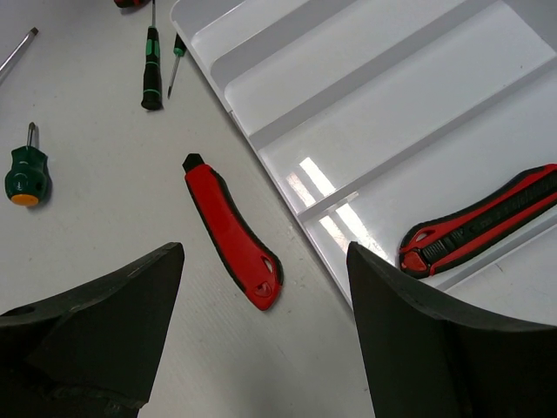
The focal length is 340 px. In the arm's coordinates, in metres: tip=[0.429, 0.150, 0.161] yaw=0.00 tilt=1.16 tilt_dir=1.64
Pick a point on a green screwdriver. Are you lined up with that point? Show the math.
Green screwdriver: pixel (26, 182)
Going straight down, the gripper lands at: (299, 278)
Offset right in the picture ≈ -0.264 m
Offset up in the picture ≈ 0.091 m
Picture right, in the arm's axes = (cos(yaw), sin(yaw)) = (cos(0.00), sin(0.00)) = (1.000, 0.000)
Picture up, in the arm's axes = (-sin(yaw), cos(yaw)) = (0.000, 1.000)
Move = offset right × picture right + offset up × picture up = -0.264 × (1.000, 0.000) + 0.091 × (0.000, 1.000) = (-0.264, 0.091) m
Target = tip + move = (0.429, 0.150) + (-0.264, 0.091) = (0.165, 0.241) m
Distance to move = √((-0.264)² + 0.091²) = 0.279 m
Lined up (within 0.02 m)? 0.279 ≥ 0.02, so no
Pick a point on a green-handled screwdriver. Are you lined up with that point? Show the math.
Green-handled screwdriver: pixel (151, 102)
Going straight down, the gripper lands at: (299, 278)
Offset right in the picture ≈ -0.145 m
Offset up in the picture ≈ 0.172 m
Picture right, in the arm's axes = (cos(yaw), sin(yaw)) = (cos(0.00), sin(0.00)) = (1.000, 0.000)
Picture up, in the arm's axes = (-sin(yaw), cos(yaw)) = (0.000, 1.000)
Move = offset right × picture right + offset up × picture up = -0.145 × (1.000, 0.000) + 0.172 × (0.000, 1.000) = (-0.145, 0.172) m
Target = tip + move = (0.429, 0.150) + (-0.145, 0.172) = (0.284, 0.322) m
Distance to move = √((-0.145)² + 0.172²) = 0.225 m
Lined up (within 0.02 m)? 0.225 ≥ 0.02, so no
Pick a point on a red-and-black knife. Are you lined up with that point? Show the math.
Red-and-black knife: pixel (439, 244)
Going straight down, the gripper lands at: (299, 278)
Offset right in the picture ≈ 0.108 m
Offset up in the picture ≈ 0.023 m
Picture right, in the arm's axes = (cos(yaw), sin(yaw)) = (cos(0.00), sin(0.00)) = (1.000, 0.000)
Picture up, in the arm's axes = (-sin(yaw), cos(yaw)) = (0.000, 1.000)
Move = offset right × picture right + offset up × picture up = 0.108 × (1.000, 0.000) + 0.023 × (0.000, 1.000) = (0.108, 0.023) m
Target = tip + move = (0.429, 0.150) + (0.108, 0.023) = (0.537, 0.173) m
Distance to move = √(0.108² + 0.023²) = 0.110 m
Lined up (within 0.02 m)? 0.110 ≥ 0.02, so no
